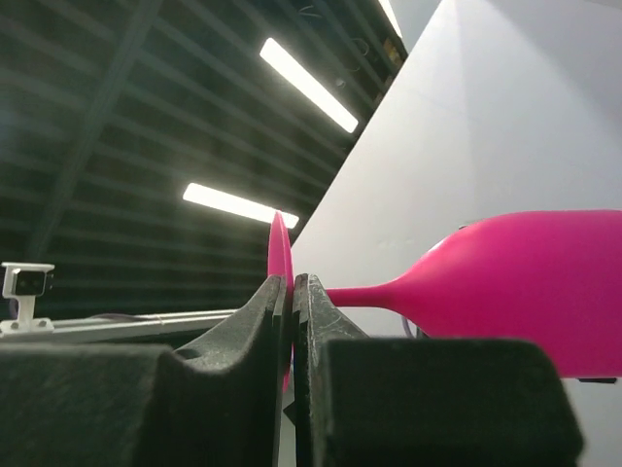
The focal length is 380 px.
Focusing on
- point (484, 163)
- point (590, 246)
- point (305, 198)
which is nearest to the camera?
point (590, 246)

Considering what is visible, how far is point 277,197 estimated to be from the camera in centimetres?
274.0

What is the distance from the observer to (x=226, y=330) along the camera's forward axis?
91 mm

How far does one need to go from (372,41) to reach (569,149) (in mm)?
2035

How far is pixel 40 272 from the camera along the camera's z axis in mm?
599

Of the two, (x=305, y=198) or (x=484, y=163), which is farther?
(x=305, y=198)

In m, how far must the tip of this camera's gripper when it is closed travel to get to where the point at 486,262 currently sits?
0.080

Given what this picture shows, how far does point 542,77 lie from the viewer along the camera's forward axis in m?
0.802

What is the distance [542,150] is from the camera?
789 millimetres

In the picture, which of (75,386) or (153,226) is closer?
(75,386)

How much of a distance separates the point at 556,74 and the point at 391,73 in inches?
86.78

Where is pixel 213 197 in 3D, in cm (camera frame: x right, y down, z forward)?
(-57.9, -23.0, 225.0)

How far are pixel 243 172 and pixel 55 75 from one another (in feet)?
3.719

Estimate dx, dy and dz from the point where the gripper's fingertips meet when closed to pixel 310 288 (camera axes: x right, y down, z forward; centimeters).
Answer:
(0.8, 0.0, -2.5)

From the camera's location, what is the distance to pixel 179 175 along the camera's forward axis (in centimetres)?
205.1

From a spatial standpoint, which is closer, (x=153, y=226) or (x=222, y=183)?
(x=153, y=226)

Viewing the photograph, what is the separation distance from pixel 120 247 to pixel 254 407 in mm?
2246

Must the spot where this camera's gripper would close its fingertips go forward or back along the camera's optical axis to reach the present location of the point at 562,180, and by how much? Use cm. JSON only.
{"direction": "forward", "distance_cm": 61.7}

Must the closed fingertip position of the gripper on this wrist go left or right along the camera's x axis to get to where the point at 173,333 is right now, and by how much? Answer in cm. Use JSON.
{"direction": "left", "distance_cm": 28.7}

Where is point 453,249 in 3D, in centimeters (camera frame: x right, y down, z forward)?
(6.2, 0.5, 16.7)

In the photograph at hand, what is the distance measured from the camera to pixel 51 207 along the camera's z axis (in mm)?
1617

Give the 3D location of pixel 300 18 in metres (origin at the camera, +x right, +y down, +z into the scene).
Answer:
(-0.058, -1.149, 2.002)

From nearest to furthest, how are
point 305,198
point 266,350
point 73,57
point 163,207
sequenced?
point 266,350 → point 73,57 → point 163,207 → point 305,198

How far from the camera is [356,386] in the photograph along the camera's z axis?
37 mm

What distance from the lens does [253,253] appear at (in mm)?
2967

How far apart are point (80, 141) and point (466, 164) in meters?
1.499

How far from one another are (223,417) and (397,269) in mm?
899
